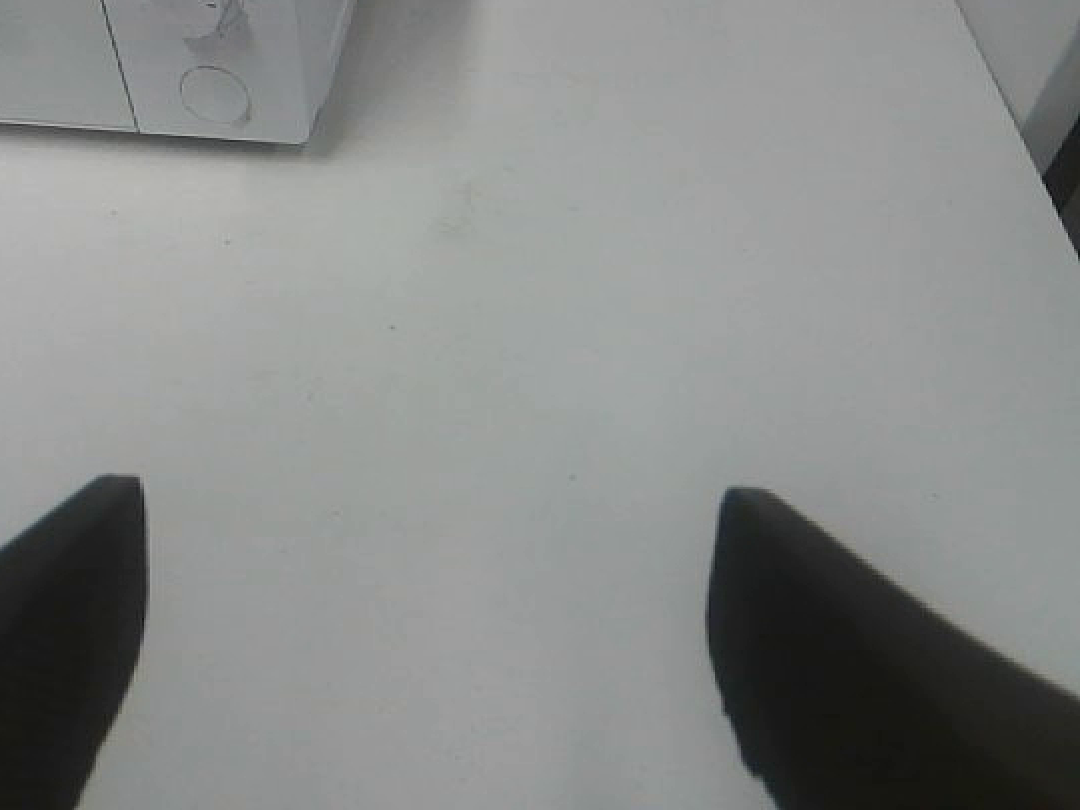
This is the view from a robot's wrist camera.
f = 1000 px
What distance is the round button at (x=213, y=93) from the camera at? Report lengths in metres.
~0.511 m
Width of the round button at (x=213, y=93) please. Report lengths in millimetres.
~35 mm
